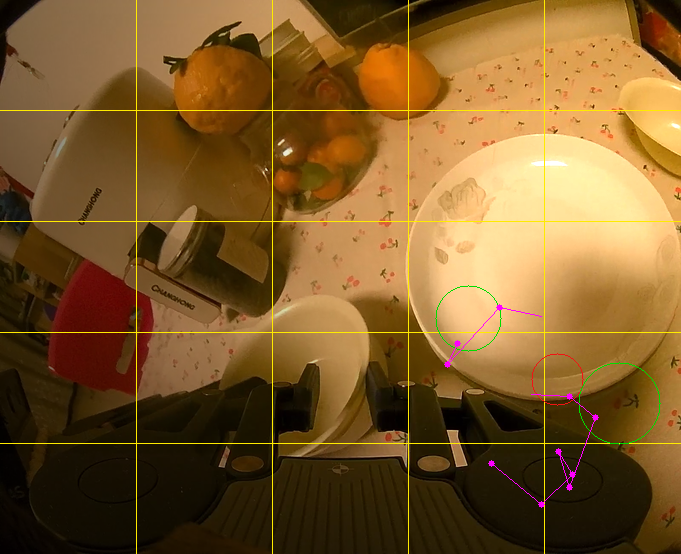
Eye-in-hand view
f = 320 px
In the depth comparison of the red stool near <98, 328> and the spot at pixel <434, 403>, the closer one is the spot at pixel <434, 403>.
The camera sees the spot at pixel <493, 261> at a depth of 18.9 cm.
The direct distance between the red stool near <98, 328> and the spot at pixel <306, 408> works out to 69.9 cm.
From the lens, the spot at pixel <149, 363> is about 58.7 cm away.
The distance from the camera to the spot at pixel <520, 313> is 17.2 cm.
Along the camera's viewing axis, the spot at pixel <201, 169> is 29.6 cm out.
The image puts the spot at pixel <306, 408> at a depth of 9.6 cm.
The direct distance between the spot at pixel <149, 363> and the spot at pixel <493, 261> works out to 67.1 cm.
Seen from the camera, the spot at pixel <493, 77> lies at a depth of 28.6 cm.
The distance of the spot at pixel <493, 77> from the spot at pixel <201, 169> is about 35.7 cm.
